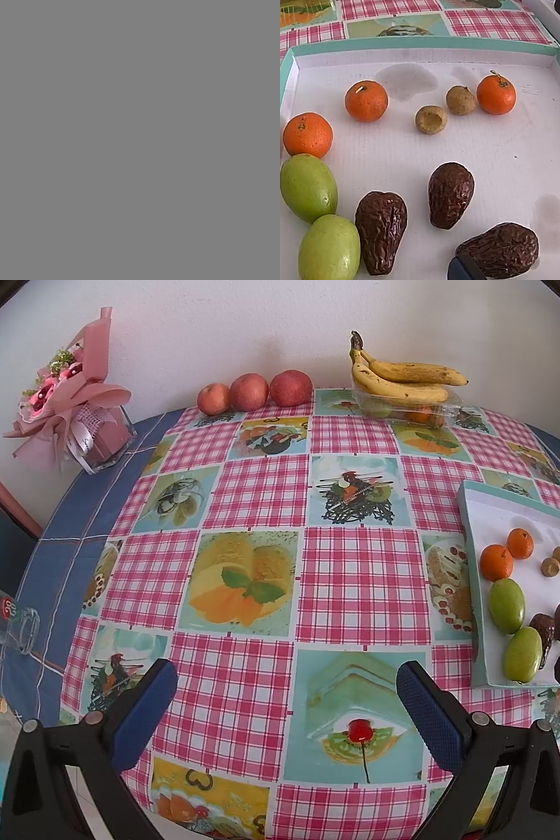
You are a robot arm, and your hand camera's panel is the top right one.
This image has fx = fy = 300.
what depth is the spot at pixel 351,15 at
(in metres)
Seen from the camera, the spot at pixel 351,15 lies at a depth of 0.342 metres.
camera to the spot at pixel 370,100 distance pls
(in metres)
Along the camera's viewing axis, the spot at pixel 370,100 is 0.237 metres out.
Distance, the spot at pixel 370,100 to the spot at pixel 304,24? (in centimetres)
The distance separating the spot at pixel 370,100 and the spot at pixel 304,24 is roughly 17.7 centimetres.
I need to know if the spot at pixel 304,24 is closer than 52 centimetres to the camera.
yes
